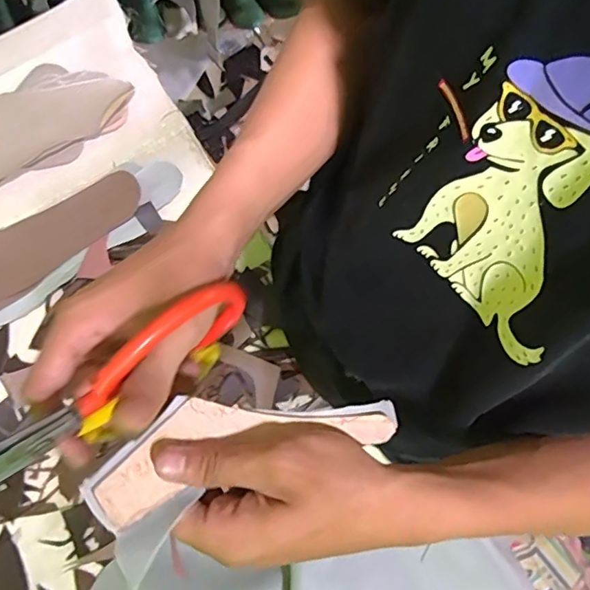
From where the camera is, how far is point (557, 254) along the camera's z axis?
0.24m

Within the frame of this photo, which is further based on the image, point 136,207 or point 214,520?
point 136,207

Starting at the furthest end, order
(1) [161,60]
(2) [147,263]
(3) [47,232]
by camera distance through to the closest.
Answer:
(1) [161,60]
(3) [47,232]
(2) [147,263]

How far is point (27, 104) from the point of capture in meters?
0.70

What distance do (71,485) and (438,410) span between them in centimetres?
45.5

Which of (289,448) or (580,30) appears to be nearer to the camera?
(580,30)

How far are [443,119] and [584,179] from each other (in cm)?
7.1

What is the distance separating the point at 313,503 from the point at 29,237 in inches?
21.91

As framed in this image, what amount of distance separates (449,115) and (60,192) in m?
0.58

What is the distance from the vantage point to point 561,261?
23.6cm

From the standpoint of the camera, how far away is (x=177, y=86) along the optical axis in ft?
4.94

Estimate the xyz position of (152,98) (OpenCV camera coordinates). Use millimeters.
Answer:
(-190, -261, 724)

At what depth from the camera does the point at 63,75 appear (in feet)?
2.31

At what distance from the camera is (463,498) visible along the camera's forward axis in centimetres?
27.6

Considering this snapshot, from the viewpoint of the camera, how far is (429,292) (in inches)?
12.72

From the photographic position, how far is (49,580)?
589 mm

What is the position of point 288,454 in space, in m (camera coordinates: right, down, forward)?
(-0.003, 0.077, 0.263)

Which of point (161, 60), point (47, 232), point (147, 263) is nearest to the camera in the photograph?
point (147, 263)

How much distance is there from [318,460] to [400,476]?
44 mm

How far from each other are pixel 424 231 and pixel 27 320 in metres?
0.53

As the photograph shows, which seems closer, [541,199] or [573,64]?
[573,64]

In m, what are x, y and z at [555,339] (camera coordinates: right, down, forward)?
(0.119, 0.020, 0.248)

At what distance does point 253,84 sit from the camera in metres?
1.51
